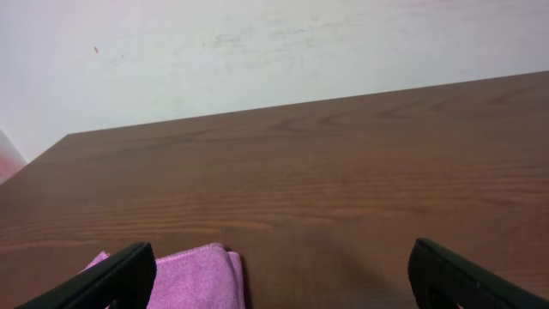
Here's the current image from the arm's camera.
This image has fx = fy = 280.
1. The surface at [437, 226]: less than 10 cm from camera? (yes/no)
No.
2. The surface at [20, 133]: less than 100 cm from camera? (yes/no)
Yes.
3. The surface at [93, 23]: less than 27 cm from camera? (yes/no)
No.
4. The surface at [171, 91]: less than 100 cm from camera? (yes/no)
Yes.
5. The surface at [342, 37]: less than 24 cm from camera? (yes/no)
No.
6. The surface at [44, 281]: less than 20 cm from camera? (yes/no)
No.
